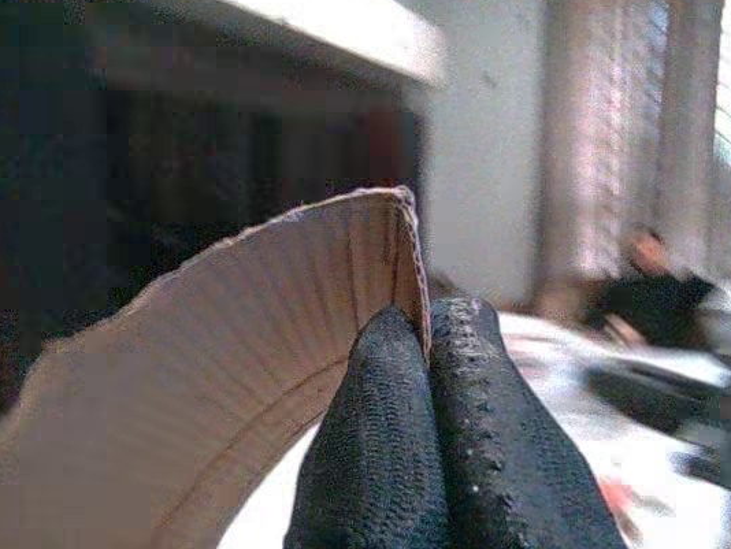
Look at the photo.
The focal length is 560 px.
How far apart are the surface at 221,349 and the surface at 166,486 in real space, point to point?
A. 8.1 cm
B. 2.4 cm
C. 14.7 cm
D. 4.4 cm

D. 4.4 cm

How far apart are the surface at 101,418 and the surface at 204,370 in real space, point to point?
A. 3.0 cm
B. 0.9 cm
C. 1.6 cm
D. 5.5 cm

A. 3.0 cm

How far apart are the surface at 226,256 and the surface at 184,546 in real space, point to point?
A. 9.0 cm
B. 18.0 cm

A. 9.0 cm

What's the distance from my viewpoint to the surface at 184,546?
A. 15.7 cm
B. 9.9 cm

A. 15.7 cm

Estimate the distance from the camera to the surface at 234,293.
A. 13.0 cm
B. 6.2 cm

A. 13.0 cm

What's the camera's distance to the surface at 204,370?
A. 10.0 cm
B. 14.3 cm

B. 14.3 cm

Which is the more faraway one, the surface at 166,486 or the surface at 226,256?
A. the surface at 166,486
B. the surface at 226,256

A. the surface at 166,486

What's the z-distance of the surface at 101,418 from the camera?
A. 5.8 cm
B. 9.2 cm
C. 14.4 cm
D. 3.7 cm

C. 14.4 cm

